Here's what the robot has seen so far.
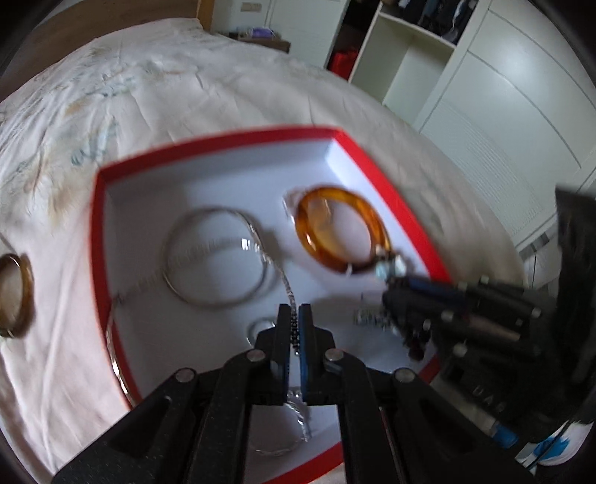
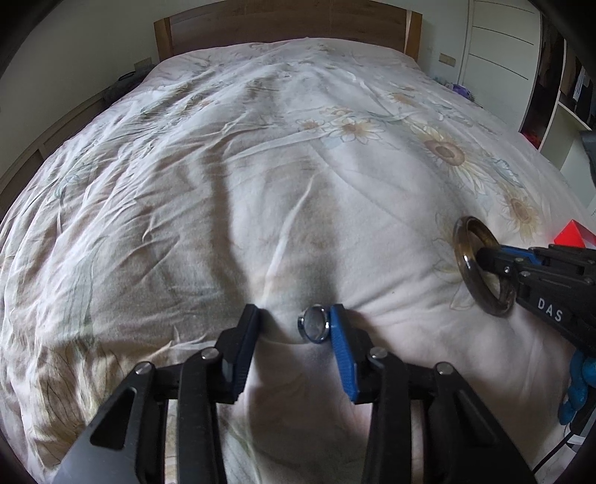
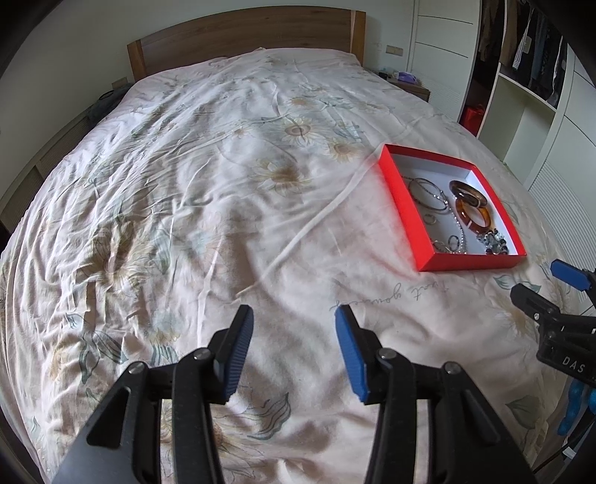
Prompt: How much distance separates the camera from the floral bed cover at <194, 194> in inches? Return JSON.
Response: {"result_in": 12.0}

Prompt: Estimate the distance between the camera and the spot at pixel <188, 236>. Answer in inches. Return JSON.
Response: {"result_in": 10.4}

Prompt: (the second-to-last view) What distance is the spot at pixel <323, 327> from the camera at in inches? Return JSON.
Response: {"result_in": 3.9}

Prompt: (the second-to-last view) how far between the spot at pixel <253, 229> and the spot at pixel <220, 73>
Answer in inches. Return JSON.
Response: {"result_in": 27.9}

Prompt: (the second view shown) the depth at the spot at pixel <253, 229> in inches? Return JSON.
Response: {"result_in": 5.2}

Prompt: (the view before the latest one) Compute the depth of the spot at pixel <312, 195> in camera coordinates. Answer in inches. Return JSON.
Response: {"result_in": 5.9}

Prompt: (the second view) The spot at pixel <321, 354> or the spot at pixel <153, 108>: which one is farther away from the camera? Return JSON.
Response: {"result": "spot at pixel <153, 108>"}

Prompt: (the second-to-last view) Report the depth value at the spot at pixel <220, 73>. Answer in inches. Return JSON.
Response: {"result_in": 21.0}

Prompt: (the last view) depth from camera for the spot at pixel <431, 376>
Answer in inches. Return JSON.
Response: {"result_in": 2.5}

